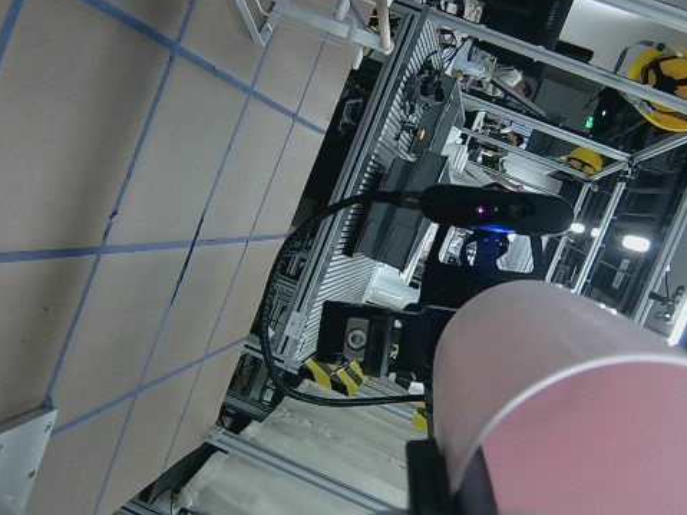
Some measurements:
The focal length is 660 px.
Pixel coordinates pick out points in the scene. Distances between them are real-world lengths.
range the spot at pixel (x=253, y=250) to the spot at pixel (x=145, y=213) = 0.42 meters.
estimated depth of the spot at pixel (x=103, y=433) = 1.00 meters.
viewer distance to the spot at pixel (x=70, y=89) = 0.63 meters.
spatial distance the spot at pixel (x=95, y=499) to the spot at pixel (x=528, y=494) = 1.00 meters.
